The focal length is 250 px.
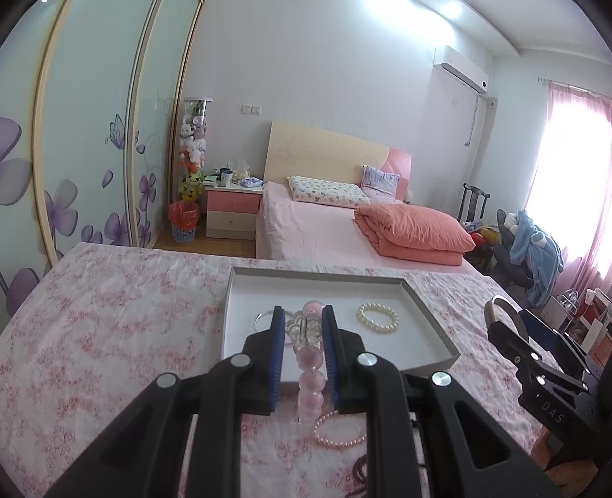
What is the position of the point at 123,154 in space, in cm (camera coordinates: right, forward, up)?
(-104.9, 104.9, 55.0)

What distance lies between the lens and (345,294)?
0.428 m

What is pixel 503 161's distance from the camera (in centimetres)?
213.1

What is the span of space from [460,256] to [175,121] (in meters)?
2.468

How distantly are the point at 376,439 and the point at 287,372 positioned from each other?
0.250 m

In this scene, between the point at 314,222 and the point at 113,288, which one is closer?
the point at 113,288

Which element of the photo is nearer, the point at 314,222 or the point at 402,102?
the point at 314,222

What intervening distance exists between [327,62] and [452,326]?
7.650ft

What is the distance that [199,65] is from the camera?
61.49 inches

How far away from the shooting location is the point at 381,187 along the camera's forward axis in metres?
2.245

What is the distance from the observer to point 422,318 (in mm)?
386

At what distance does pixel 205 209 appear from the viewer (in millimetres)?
2005

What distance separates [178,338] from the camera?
0.271m

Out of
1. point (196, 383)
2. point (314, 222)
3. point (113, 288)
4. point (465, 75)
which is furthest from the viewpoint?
point (465, 75)

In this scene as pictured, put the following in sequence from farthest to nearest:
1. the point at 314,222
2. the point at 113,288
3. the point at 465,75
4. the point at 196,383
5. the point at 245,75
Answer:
1. the point at 465,75
2. the point at 245,75
3. the point at 314,222
4. the point at 113,288
5. the point at 196,383

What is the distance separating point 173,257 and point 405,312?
449 mm

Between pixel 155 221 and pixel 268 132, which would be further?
pixel 268 132

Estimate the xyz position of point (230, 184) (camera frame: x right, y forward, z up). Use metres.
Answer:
(-0.627, 1.921, 0.536)

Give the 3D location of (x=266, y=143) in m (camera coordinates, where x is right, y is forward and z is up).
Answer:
(-0.352, 2.065, 0.959)

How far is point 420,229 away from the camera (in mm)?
1284

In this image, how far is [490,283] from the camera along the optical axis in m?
0.608

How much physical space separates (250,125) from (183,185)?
2.601 feet

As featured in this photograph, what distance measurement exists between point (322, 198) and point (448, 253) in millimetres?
1017
